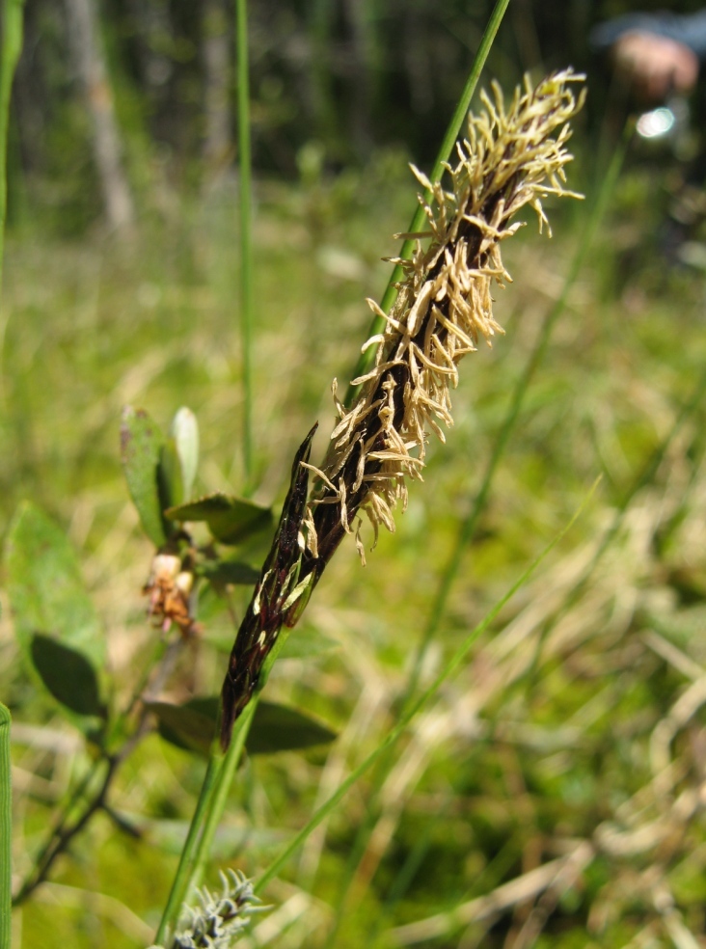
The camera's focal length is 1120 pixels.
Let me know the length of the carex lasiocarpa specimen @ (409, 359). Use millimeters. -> ~49 mm
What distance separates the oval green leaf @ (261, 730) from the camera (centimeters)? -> ~9.9 cm
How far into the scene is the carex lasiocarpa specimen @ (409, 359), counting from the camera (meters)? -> ~0.072 m
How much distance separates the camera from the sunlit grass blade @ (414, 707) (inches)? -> ~3.3 in
